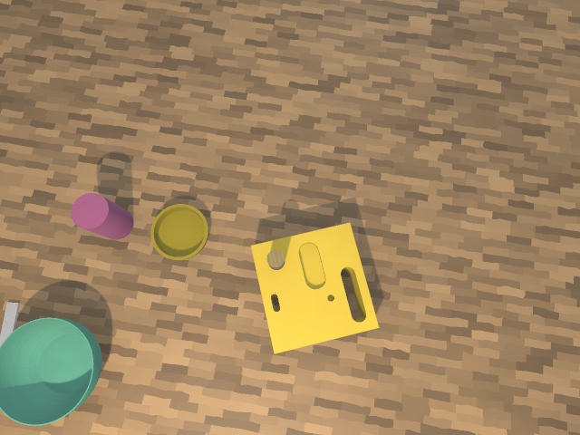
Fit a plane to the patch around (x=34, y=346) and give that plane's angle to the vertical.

37°.

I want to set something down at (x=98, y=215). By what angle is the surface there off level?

0°.

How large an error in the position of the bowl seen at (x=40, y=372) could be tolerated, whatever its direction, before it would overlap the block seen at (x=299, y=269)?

165 mm.

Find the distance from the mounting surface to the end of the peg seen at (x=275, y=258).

30 mm.

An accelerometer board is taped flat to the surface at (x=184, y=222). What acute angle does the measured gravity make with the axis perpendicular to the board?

0°.

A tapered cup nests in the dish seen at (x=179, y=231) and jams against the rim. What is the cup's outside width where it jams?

56 mm.

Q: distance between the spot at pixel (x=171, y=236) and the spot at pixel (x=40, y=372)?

189 mm.

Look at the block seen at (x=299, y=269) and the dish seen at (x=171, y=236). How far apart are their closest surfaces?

51 mm.

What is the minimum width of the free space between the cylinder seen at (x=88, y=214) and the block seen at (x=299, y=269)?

139 mm.

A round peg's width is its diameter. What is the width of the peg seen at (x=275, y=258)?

17 mm.

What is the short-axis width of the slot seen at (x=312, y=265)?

21 mm.

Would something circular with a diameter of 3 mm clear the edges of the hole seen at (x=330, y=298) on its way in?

Yep.

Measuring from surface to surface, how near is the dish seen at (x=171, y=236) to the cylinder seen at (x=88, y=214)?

26 mm.

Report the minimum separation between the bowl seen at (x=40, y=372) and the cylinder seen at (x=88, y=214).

87 mm.

